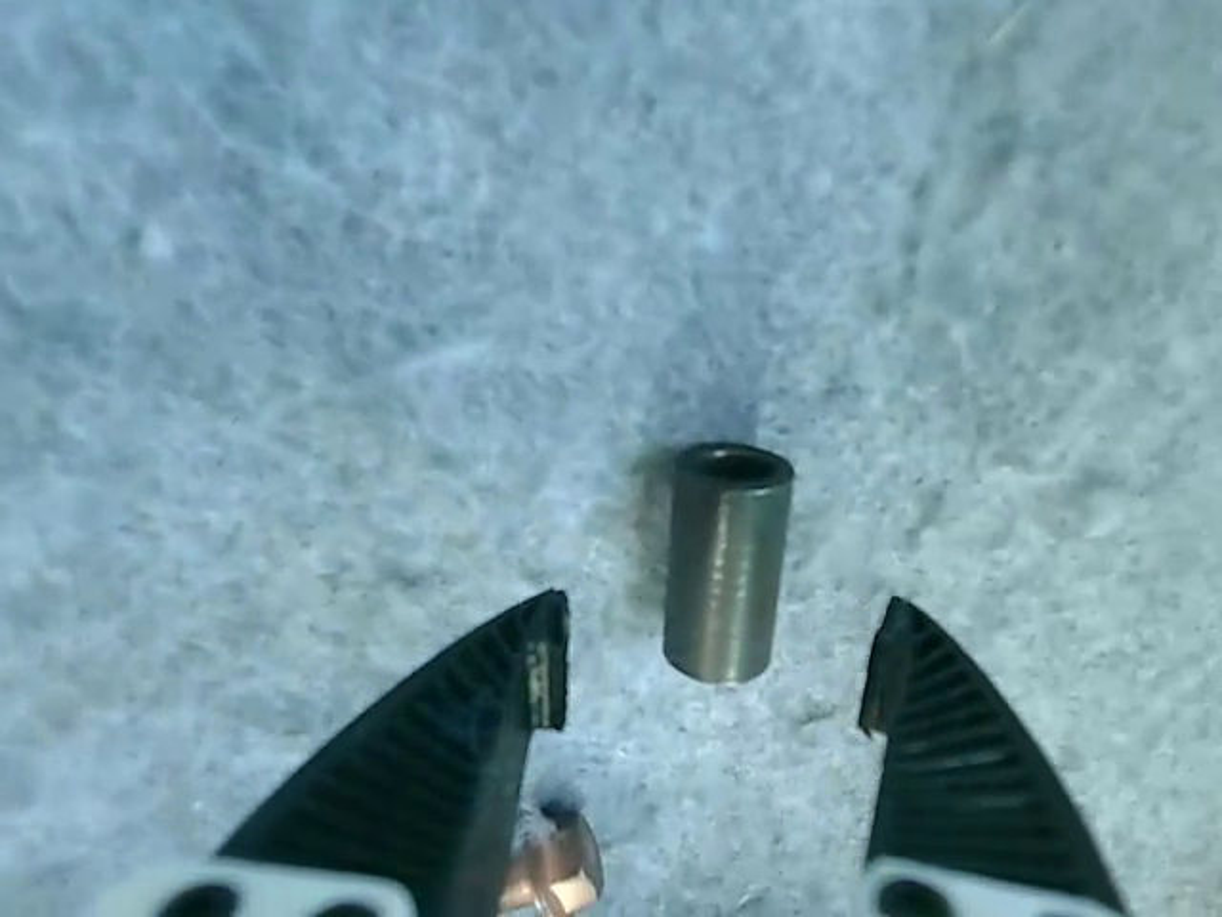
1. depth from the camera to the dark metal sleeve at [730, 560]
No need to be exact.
13 cm or so.
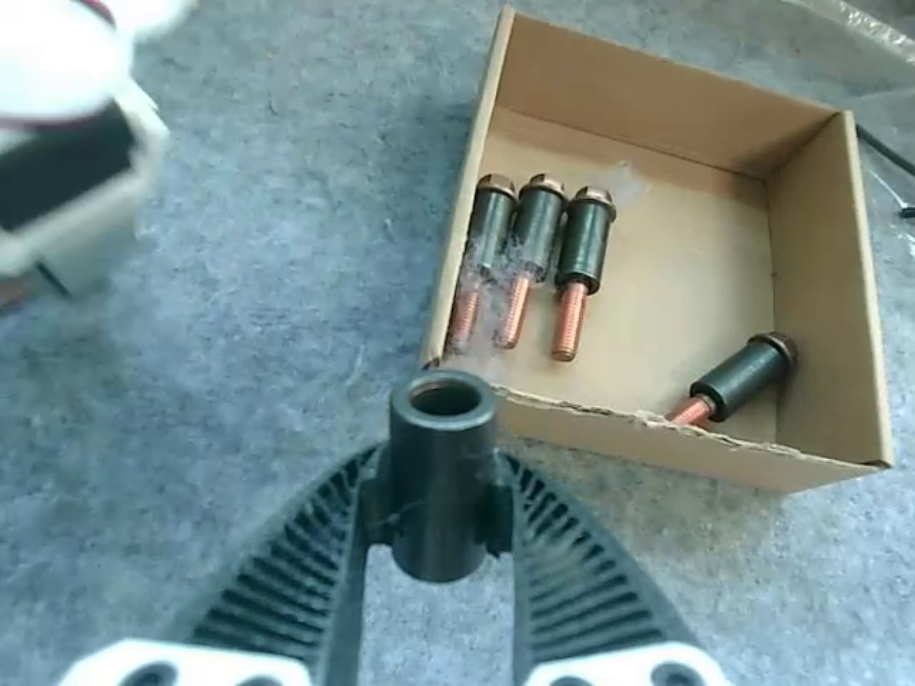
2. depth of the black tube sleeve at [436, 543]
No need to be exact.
11 cm or so.
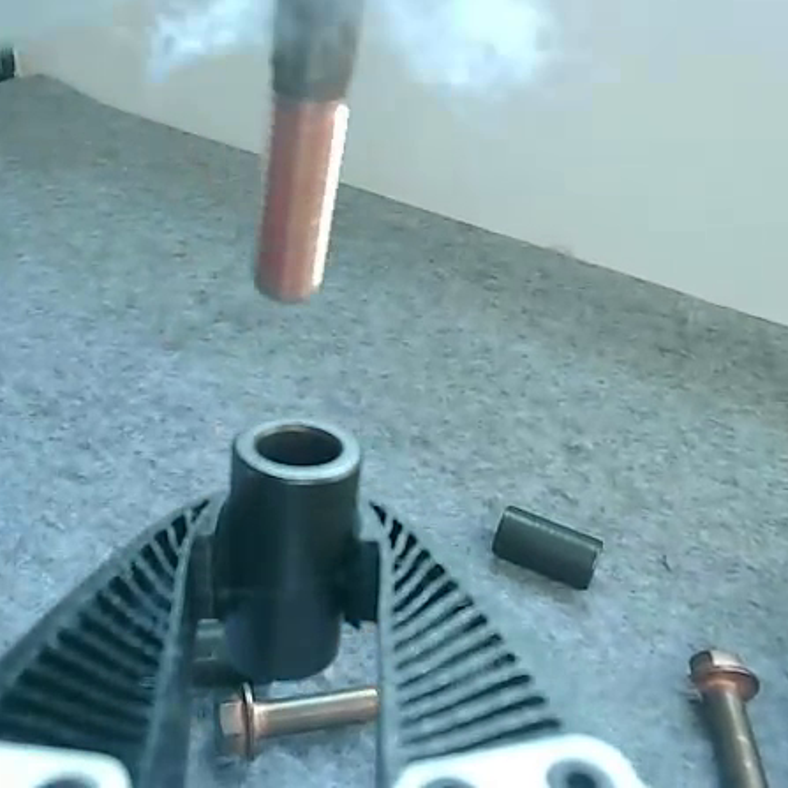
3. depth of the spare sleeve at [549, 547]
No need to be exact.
27 cm or so.
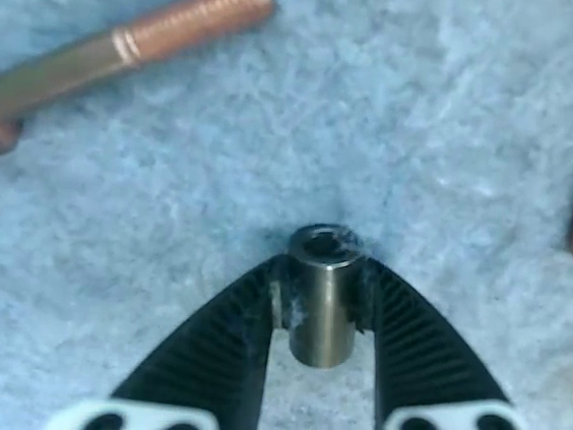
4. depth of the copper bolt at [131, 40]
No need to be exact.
9 cm or so.
